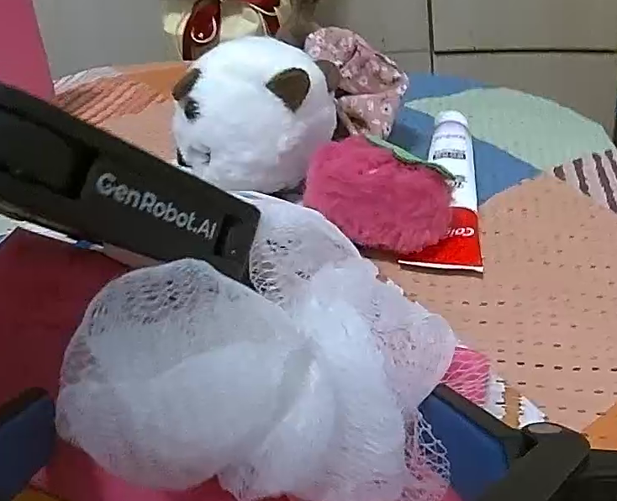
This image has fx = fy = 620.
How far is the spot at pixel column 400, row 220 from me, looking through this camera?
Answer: 9.3in
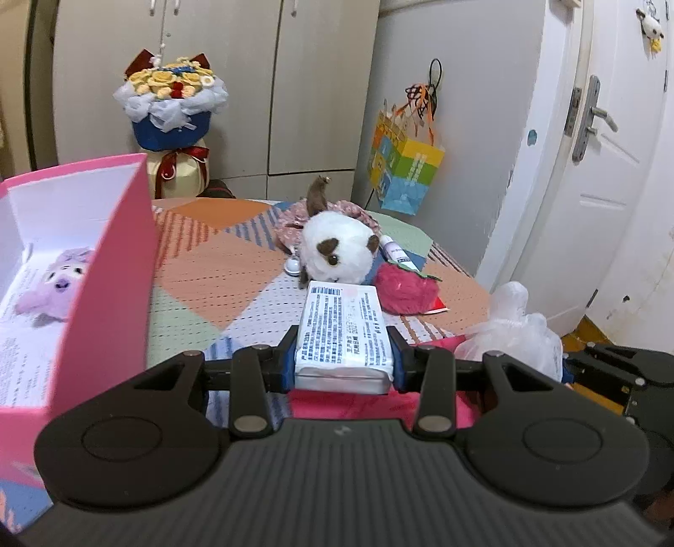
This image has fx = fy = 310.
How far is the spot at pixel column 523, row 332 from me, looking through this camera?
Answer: 6.4in
